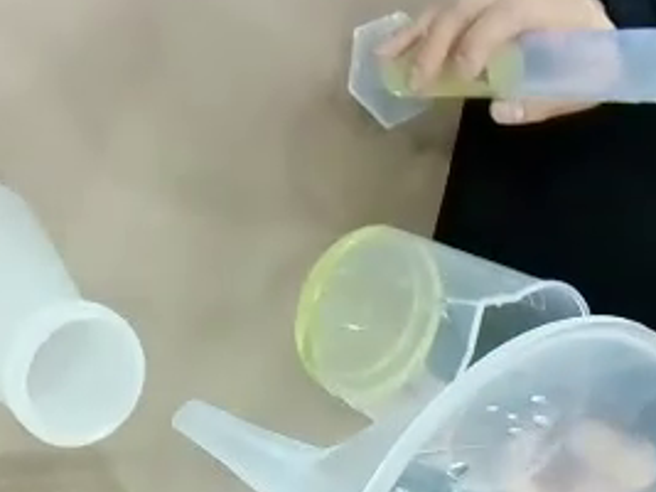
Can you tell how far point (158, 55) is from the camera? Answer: Close to 0.460 meters.
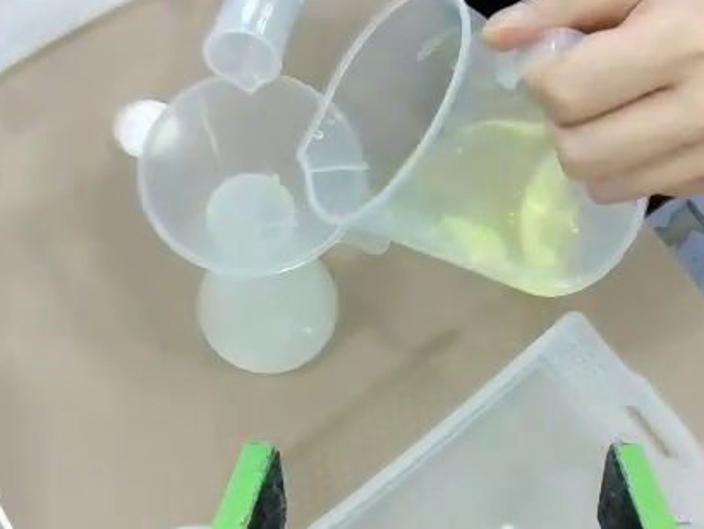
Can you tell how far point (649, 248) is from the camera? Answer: Close to 0.524 meters.
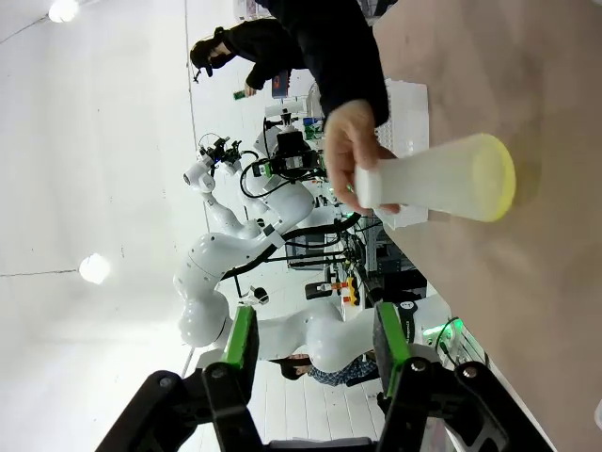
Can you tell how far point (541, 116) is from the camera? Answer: Close to 0.287 meters.
